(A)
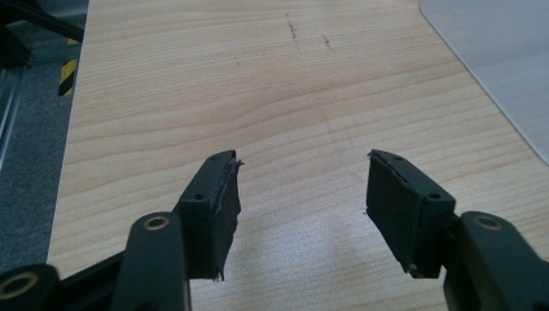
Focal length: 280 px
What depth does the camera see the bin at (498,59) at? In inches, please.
7.2 in
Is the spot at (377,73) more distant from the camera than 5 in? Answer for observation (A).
Yes
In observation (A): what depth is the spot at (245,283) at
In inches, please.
4.8 in
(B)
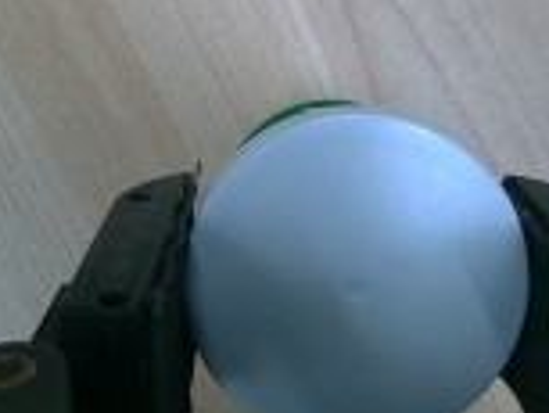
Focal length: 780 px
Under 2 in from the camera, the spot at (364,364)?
No
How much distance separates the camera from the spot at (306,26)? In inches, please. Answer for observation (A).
8.1 in
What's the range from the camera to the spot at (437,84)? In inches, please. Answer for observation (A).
6.8 in
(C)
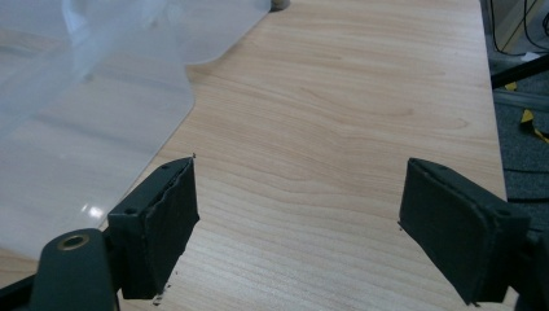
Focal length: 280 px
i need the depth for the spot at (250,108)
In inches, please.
9.9 in
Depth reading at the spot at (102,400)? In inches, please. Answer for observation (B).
2.8 in
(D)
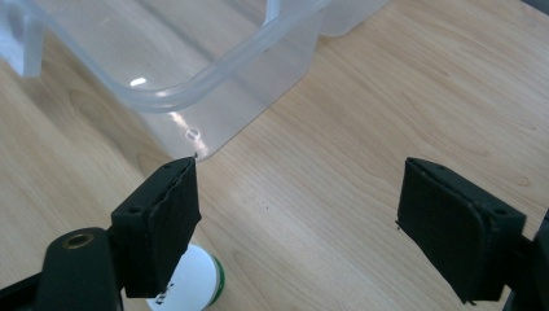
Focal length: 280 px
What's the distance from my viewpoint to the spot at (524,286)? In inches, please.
2.4 in
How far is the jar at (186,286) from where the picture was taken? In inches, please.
6.0 in
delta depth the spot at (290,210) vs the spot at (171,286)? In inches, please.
3.0 in
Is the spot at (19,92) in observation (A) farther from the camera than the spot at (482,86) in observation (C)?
Yes
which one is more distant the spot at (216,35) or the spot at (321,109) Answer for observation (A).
The spot at (216,35)
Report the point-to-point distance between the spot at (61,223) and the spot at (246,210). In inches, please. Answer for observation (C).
5.0 in
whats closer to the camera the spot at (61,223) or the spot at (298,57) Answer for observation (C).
The spot at (61,223)
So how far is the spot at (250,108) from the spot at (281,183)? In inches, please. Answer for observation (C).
3.3 in
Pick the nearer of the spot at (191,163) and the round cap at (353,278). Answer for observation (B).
The round cap at (353,278)
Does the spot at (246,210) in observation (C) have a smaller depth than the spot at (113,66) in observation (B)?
No
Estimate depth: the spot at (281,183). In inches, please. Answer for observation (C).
7.9 in
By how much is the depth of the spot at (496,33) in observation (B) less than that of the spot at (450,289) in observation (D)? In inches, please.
2.2 in
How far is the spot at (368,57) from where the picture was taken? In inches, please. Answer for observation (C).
11.3 in
